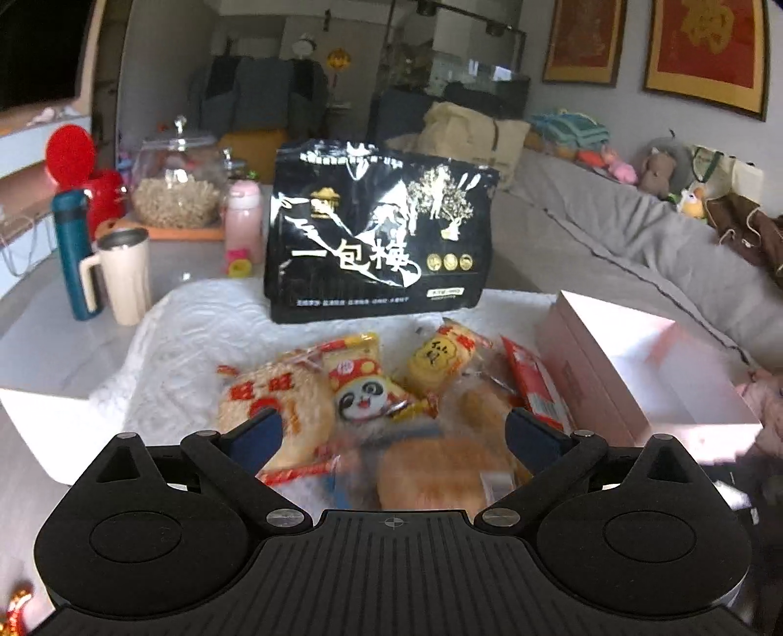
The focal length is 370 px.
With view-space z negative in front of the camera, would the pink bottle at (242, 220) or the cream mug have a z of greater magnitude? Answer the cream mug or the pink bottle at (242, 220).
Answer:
The pink bottle.
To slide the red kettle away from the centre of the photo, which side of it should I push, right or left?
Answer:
Right.
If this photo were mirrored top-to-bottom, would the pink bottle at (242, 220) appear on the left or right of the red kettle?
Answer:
Right.
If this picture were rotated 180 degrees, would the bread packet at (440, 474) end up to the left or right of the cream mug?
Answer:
Left.
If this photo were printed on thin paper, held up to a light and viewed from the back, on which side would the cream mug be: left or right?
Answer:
Right.
